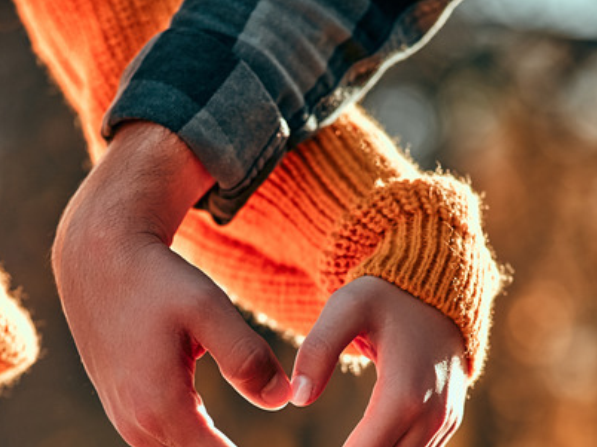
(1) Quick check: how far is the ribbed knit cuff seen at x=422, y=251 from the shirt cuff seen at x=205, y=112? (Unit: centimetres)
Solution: Approx. 11.2 centimetres.
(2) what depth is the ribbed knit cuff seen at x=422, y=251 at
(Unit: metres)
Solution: Approx. 0.630 metres.
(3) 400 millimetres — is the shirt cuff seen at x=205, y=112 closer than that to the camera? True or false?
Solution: False.
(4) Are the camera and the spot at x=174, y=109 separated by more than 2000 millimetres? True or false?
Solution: False.
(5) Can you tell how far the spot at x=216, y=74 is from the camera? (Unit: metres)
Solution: Approx. 0.672 metres.
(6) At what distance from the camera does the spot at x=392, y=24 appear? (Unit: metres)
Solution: Approx. 0.725 metres.
